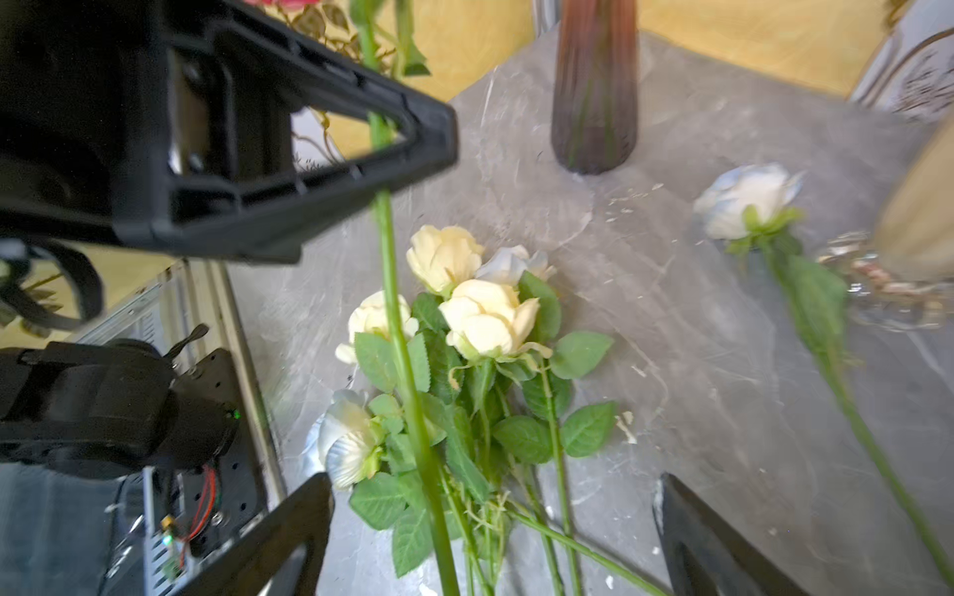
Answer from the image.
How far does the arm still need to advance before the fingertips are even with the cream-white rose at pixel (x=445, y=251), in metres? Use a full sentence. For the fingertips to be even with the cream-white rose at pixel (x=445, y=251), the arm must advance 0.219 metres.
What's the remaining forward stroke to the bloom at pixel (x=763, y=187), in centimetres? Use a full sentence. Counting only the direction the gripper points, the bloom at pixel (x=763, y=187) is ahead of the jaw tips by 24.1 centimetres.
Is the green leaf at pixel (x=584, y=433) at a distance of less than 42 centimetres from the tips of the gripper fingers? yes
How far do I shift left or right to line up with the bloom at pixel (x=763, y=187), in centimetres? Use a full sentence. The horizontal offset in the image from the tool tip to the bloom at pixel (x=763, y=187) is 23.7 centimetres to the right.
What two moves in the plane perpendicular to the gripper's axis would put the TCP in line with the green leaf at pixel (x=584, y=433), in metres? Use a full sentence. The sideways and vertical offset from the gripper's axis to the green leaf at pixel (x=584, y=433) is 0.075 metres to the right and 0.120 metres down.
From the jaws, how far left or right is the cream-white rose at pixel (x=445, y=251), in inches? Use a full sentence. The TCP must translate sideways to align with the cream-white rose at pixel (x=445, y=251), by 1.5 inches to the left.
